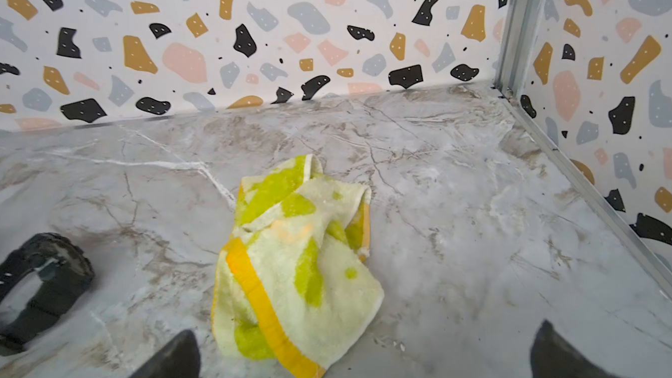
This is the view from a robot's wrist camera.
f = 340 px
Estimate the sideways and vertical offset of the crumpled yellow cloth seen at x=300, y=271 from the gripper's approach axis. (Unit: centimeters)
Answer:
4.7 centimetres left, 8.1 centimetres down
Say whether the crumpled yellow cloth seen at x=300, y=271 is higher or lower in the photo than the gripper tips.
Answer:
higher
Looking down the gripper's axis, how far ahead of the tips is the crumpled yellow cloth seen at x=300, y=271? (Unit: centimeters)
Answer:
about 10.8 centimetres
